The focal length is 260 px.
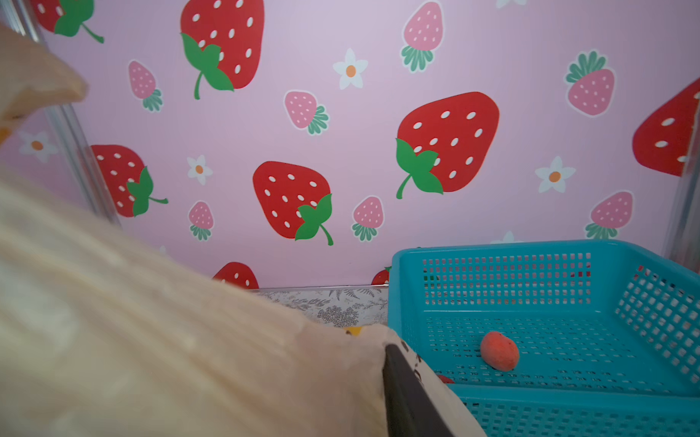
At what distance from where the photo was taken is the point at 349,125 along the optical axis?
50.4cm

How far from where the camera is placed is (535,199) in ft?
1.633

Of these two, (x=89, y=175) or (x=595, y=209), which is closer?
(x=595, y=209)

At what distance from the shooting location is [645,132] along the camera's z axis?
1.444ft

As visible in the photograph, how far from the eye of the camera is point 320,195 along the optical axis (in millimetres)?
558

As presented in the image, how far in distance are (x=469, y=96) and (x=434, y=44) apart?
105 mm

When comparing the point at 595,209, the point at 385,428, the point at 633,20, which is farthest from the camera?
the point at 595,209

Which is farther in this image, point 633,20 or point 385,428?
point 633,20

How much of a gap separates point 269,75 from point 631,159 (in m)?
0.670

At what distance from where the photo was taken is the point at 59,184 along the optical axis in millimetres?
553

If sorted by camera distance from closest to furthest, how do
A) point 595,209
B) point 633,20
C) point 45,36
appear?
point 633,20
point 595,209
point 45,36

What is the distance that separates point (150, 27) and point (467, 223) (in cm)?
73.6

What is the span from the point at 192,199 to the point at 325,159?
1.125 ft

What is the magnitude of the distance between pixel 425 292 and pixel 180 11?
0.679 metres

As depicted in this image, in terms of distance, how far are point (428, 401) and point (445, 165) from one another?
48.6 centimetres

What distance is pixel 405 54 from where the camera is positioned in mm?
452

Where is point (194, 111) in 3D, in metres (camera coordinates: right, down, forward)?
(-0.334, -0.216, 0.536)

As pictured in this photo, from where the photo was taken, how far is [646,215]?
0.478m

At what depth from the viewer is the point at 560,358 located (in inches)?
13.88

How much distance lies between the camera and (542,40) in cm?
42.0

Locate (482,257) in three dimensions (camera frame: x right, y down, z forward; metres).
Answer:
(0.224, 0.062, 0.441)

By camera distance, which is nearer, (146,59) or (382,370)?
(382,370)

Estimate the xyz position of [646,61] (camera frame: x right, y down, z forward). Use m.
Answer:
(0.466, -0.232, 0.410)
